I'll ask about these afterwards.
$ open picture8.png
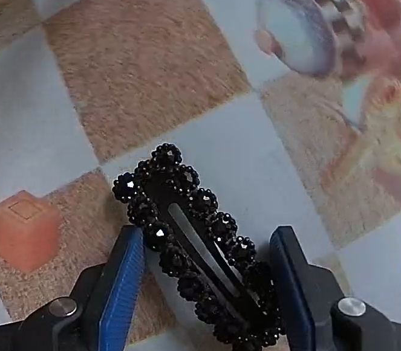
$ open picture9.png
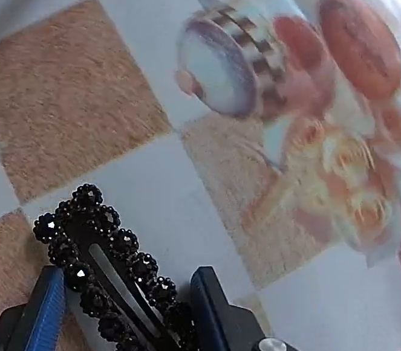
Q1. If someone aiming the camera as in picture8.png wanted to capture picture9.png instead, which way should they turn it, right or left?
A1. right

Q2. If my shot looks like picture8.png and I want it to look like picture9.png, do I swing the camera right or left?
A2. right

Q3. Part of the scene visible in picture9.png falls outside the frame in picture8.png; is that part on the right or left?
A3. right

